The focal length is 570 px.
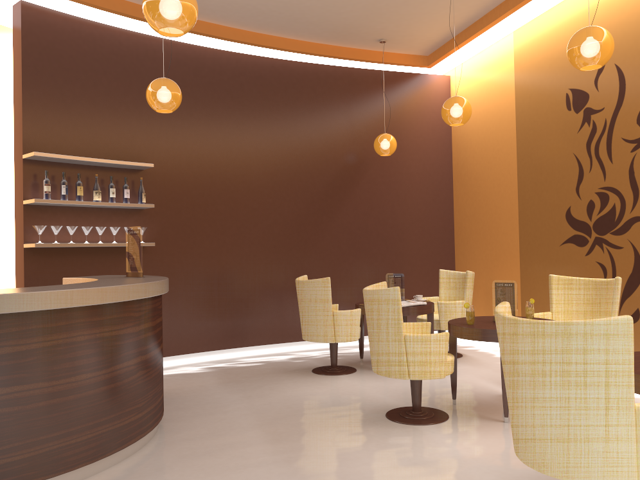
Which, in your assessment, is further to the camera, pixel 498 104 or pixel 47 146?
pixel 498 104

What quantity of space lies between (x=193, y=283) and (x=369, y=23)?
376 cm

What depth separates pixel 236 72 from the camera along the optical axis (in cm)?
715

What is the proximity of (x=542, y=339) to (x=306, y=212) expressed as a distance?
17.8ft

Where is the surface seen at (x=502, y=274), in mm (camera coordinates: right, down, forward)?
(2295, 435, 7155)

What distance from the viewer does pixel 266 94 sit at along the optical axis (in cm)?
734

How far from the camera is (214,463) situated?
3472 mm

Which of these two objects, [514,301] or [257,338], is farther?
[257,338]

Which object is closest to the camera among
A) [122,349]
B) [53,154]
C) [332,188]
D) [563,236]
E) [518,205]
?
[122,349]

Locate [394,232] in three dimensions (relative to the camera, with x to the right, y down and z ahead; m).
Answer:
(1.04, -0.10, 8.00)

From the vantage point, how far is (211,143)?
695 cm

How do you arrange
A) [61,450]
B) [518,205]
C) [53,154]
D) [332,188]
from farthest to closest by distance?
[332,188]
[518,205]
[53,154]
[61,450]

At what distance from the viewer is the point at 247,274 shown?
7148 millimetres

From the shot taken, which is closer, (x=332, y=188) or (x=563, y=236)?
(x=563, y=236)

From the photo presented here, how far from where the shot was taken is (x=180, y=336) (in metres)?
6.66

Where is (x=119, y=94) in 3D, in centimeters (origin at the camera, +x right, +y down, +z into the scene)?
(-221, -160, 628)

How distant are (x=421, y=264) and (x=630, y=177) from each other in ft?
10.9

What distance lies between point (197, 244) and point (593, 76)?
4.65 meters

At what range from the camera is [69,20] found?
5.93 metres

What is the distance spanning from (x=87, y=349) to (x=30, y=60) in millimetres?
3687

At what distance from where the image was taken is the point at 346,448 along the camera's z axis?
368 centimetres

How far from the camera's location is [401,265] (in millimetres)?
8027

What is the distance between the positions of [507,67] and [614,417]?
5.71 m
